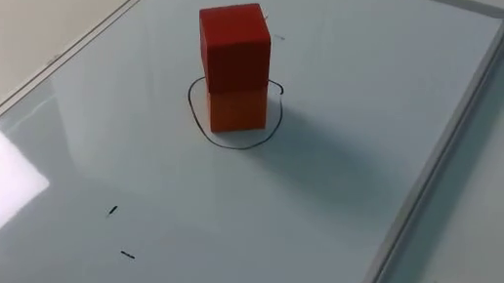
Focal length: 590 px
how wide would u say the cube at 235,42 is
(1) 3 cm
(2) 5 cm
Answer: 2
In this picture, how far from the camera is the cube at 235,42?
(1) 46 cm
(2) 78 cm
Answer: 1
